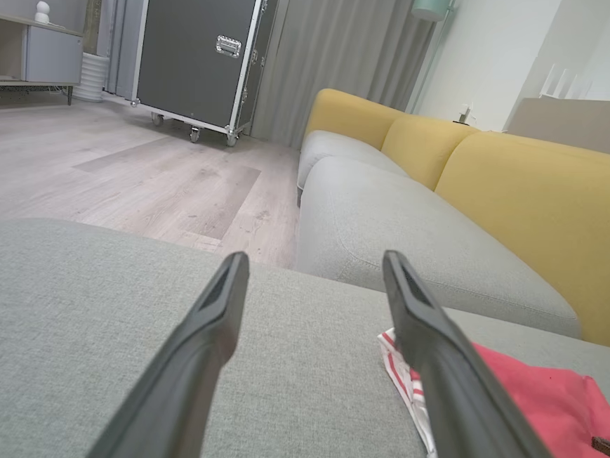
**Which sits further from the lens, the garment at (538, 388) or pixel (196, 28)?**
pixel (196, 28)

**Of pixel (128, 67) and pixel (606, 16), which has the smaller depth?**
pixel (606, 16)

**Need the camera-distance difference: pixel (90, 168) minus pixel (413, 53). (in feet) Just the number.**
-6

